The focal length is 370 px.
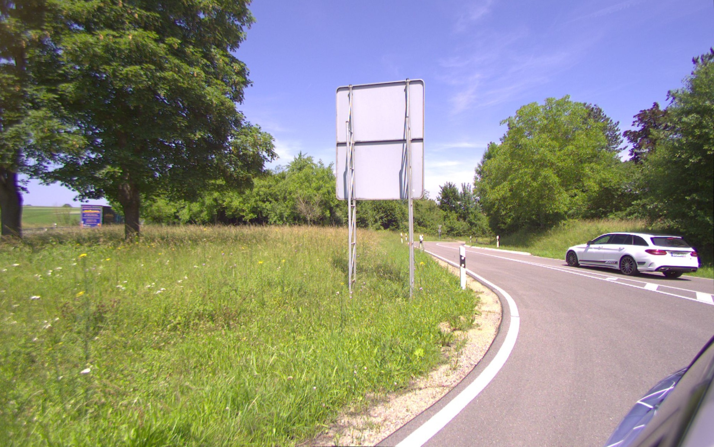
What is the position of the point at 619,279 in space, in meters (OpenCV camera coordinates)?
(7.73, 1.68, 10.69)

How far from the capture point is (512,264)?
14758 millimetres

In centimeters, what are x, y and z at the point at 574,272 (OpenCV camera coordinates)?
(746, 171, 1239)

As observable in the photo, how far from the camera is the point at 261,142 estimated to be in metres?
14.7

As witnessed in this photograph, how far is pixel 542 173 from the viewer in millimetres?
29025

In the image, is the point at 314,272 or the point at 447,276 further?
the point at 447,276

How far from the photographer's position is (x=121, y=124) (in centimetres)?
1393

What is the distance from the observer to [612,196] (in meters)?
40.2

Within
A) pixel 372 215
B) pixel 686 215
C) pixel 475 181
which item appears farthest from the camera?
pixel 372 215

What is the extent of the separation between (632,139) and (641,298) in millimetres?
44422

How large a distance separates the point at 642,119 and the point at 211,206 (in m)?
52.5

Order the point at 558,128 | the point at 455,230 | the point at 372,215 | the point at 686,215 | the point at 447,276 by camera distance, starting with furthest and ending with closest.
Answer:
the point at 455,230, the point at 372,215, the point at 558,128, the point at 686,215, the point at 447,276

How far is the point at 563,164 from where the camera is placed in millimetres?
28270

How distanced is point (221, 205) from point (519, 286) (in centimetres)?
4549

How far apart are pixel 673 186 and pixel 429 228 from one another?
179 feet

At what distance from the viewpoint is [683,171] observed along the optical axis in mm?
17242

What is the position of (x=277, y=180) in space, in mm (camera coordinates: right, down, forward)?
(-10540, -5292, 52386)

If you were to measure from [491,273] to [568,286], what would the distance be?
8.27 feet

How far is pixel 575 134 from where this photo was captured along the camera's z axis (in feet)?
101

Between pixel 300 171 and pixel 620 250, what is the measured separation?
35657 mm

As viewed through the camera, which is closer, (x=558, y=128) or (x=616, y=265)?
(x=616, y=265)

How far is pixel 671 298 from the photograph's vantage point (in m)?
7.83
